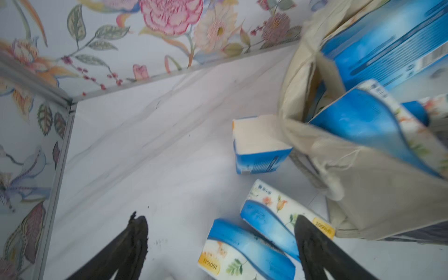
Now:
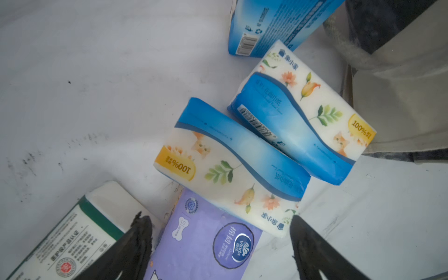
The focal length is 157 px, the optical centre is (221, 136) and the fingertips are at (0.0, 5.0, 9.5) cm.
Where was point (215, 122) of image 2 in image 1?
[228, 234]
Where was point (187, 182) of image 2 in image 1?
[216, 276]
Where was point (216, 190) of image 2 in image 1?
out of view
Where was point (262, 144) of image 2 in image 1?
[258, 245]
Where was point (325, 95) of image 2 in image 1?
[292, 207]
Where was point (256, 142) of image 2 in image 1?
[254, 244]
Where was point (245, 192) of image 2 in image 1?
out of view
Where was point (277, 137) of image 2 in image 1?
[268, 238]
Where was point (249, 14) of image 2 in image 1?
[241, 165]
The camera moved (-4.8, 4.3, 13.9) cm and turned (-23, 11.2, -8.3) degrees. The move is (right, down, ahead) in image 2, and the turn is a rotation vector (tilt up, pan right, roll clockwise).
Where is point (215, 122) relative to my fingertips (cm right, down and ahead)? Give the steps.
Match in image 1: (228, 234)
Lens distortion: small, but non-square pixels can throw off triangulation
Depth ≈ 13.4 cm
Right of the camera = (x − centre x) × depth ÷ focal length = (215 − 221) × 13.4 ÷ 157 = -0.5 cm
Down from the camera = (y − centre y) × depth ÷ focal length = (122 − 136) × 13.4 ÷ 157 = -1.2 cm
Offset = (right, down, depth) − fingertips = (-0.5, -1.2, 13.4) − (0.0, 5.0, 9.5) = (-0.5, -6.2, 3.9) cm
If I closed now, would that point be between the fingertips? no
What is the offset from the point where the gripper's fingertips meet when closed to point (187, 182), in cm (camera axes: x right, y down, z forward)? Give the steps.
Match in image 1: (216, 276)
Lens distortion: small, but non-square pixels can throw off triangulation
Depth ≈ 13.1 cm
Right of the camera ≈ -2.8 cm
Down from the camera ≈ 3.6 cm
Offset = (right, down, depth) − fingertips = (-2.8, 3.6, 13.1) − (0.0, 5.0, 9.5) = (-2.8, -1.4, 3.6) cm
If I closed now, would that point be between the fingertips? no
